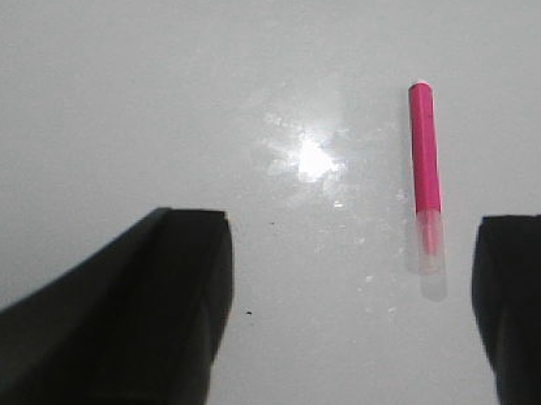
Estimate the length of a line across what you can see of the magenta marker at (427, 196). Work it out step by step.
True size ≈ 12.4 cm
Edge pixels: (420, 82), (432, 272)
Size in pixels = √((432 − 420)² + (272 − 82)²) = 190 px
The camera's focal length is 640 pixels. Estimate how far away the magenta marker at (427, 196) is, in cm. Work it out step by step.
Distance from the camera = focal length × true size / size in pixels = 640 × 12.4 / 190 = 41.8 cm
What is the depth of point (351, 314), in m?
0.36
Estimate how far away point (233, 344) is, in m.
0.35
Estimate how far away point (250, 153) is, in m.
0.42
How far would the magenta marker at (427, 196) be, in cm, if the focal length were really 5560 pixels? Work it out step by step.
Distance from the camera = focal length × true size / size in pixels = 5560 × 12.4 / 190 = 362.9 cm
